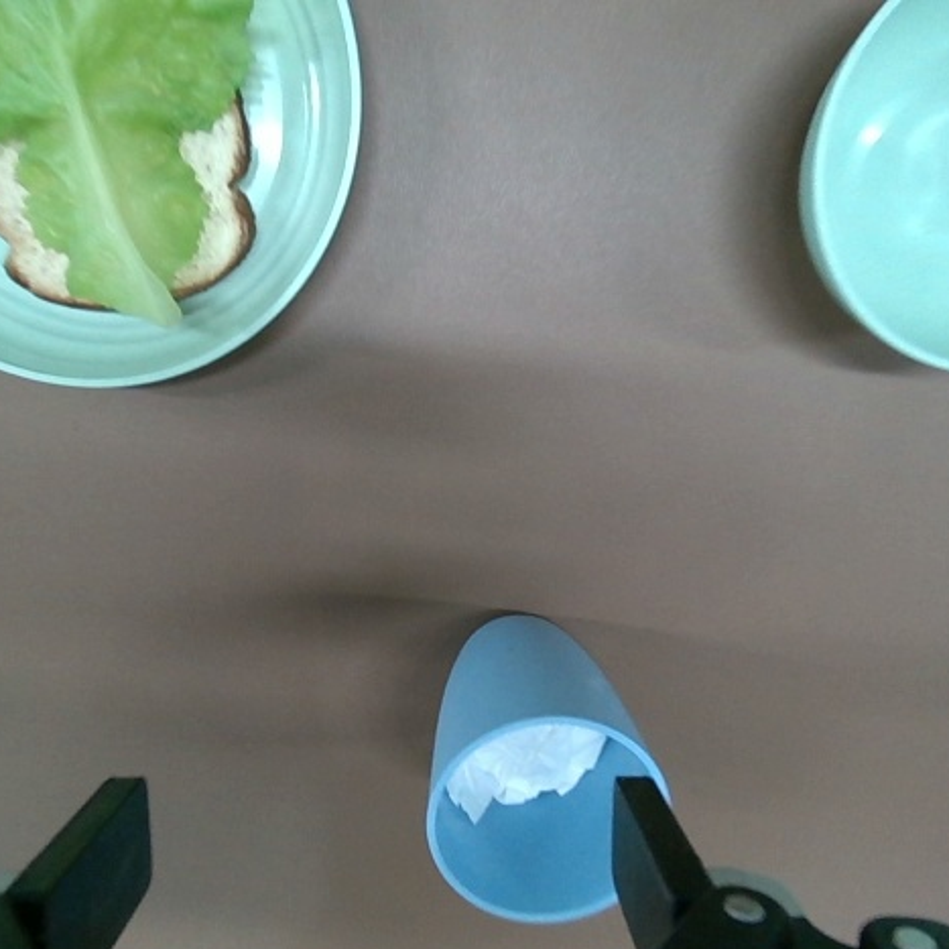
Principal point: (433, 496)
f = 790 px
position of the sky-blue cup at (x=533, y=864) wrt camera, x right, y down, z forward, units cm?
(3.7, 13.6, 29.0)
